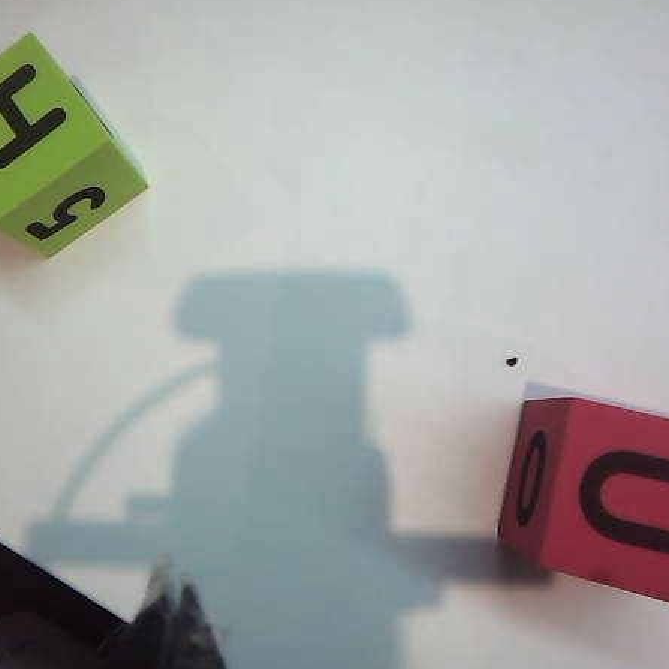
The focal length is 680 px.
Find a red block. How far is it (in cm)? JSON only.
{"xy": [611, 502], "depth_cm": 19.5}
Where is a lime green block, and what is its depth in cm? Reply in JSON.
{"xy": [27, 142], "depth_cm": 23.3}
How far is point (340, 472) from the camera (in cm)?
25.4
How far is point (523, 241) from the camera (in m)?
0.255
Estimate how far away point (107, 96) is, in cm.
28.5
